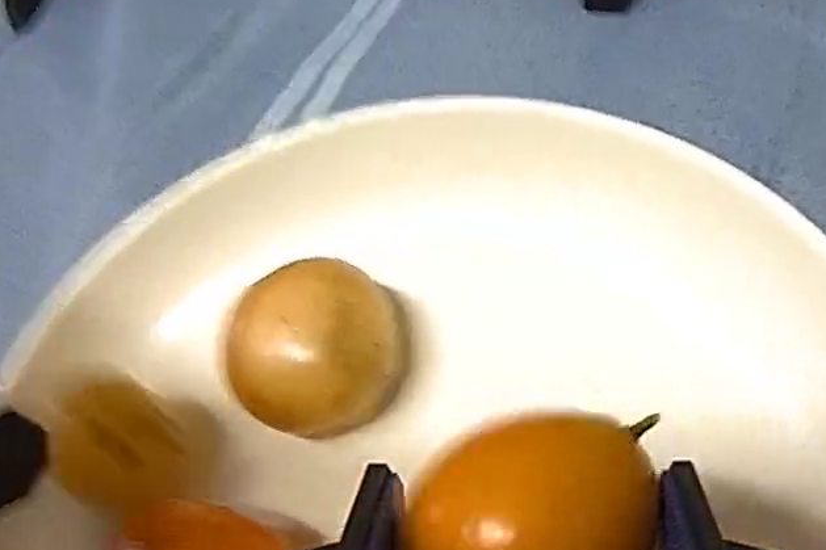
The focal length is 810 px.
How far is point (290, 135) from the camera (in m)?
0.220
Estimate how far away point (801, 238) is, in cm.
17.3
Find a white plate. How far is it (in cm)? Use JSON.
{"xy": [562, 257], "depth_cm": 20.6}
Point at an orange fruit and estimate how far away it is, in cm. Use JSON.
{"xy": [533, 524], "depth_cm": 9.8}
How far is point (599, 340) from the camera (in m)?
0.197
